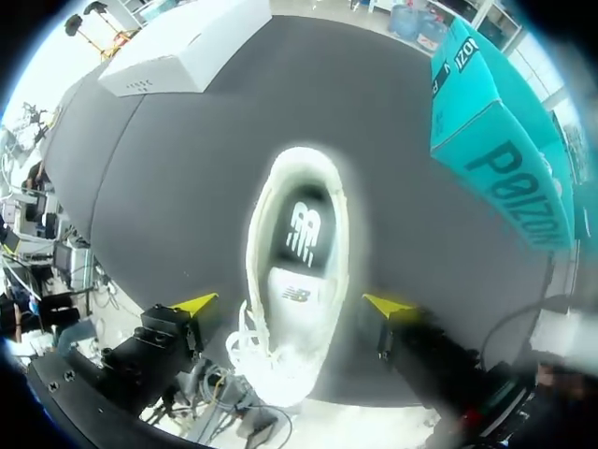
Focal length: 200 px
What depth does the camera see pixel 358,73 at? A rough figure will do.

24 centimeters

If I drew a straight line from pixel 152,223 to pixel 358,73, how long would it be? A rough figure will do.

41 centimeters

depth of pixel 151,243
A rough figure will do.

25 centimeters

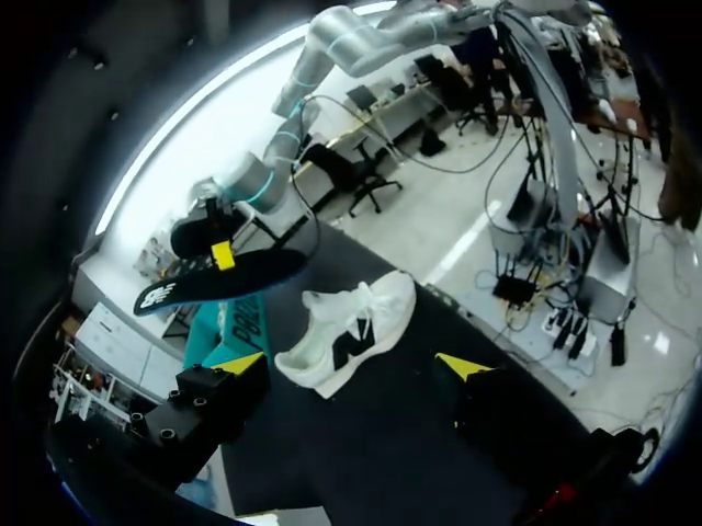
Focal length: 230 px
What depth does the camera see the insole at pixel 218,284 at? A rough figure will do.

25 centimeters

If I drew a straight line from the insole at pixel 218,284 to the shoe at pixel 352,330, how long would it be? A rough figure will do.

22 centimeters

depth of the shoe at pixel 352,330
A rough figure will do.

37 centimeters

